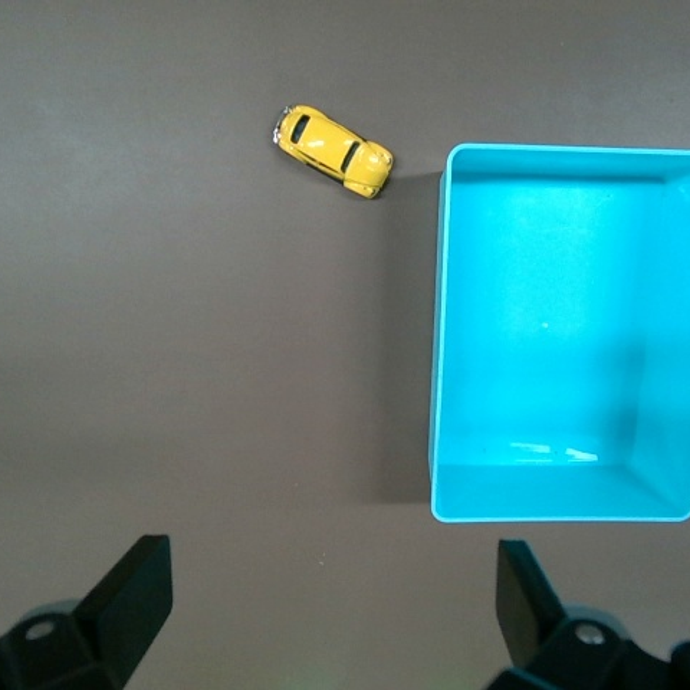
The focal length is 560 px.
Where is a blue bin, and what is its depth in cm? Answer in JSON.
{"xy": [584, 269], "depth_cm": 55.4}
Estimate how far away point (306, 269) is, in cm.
54.5
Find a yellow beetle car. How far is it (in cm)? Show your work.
Pixel: (319, 143)
Endpoints: (279, 119), (386, 179)
Apparent span = √((386 - 279)² + (179 - 119)²) = 123 px
True span ≈ 11.0 cm
Distance = focal length · true span / apparent span = 560 · 11.0 / 123 = 50.1 cm
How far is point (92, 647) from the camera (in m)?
0.111
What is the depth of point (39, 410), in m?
0.564
